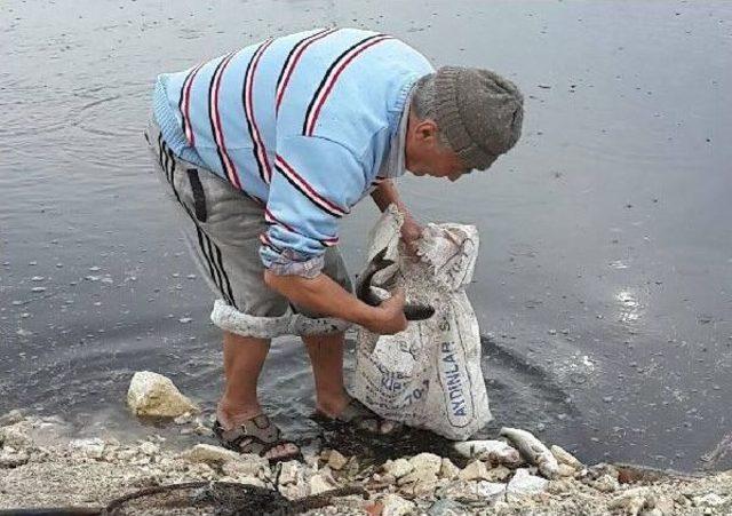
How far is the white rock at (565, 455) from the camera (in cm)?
322.7
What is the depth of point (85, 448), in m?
3.258
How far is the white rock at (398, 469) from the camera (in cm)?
313.9
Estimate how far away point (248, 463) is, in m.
3.158
